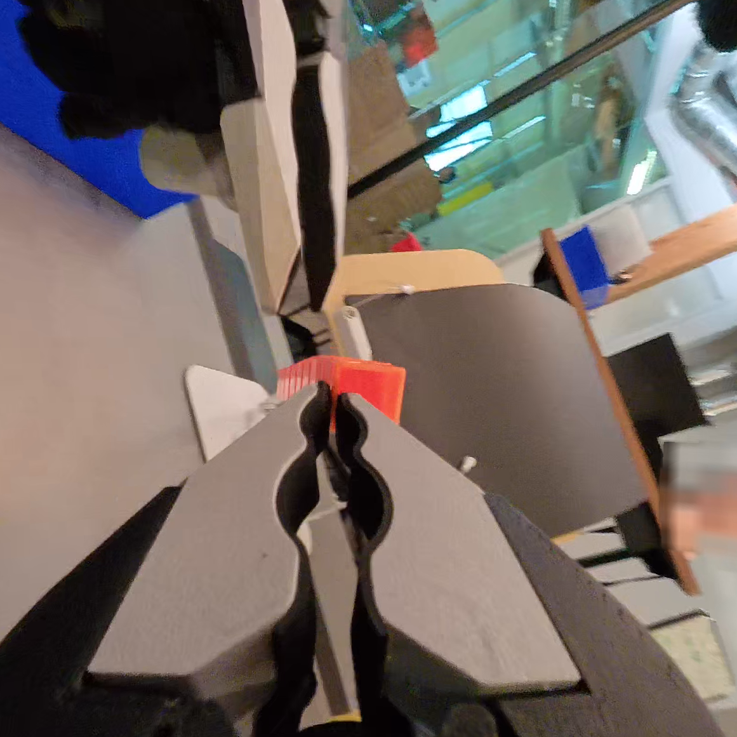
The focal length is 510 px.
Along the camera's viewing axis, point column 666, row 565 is 159.7cm out.
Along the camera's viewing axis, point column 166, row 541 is 7.8cm out.
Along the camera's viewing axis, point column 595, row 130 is 521.4cm out.
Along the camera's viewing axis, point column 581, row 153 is 529.8cm out.
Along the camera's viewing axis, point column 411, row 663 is 6.3cm out.
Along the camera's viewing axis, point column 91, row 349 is 41.0cm out.
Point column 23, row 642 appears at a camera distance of 6.0cm.
